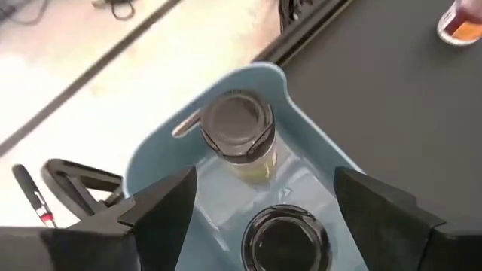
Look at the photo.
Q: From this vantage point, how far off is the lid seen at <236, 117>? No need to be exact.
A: 16 cm
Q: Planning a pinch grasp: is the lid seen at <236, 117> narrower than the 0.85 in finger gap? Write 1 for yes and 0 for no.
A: 0
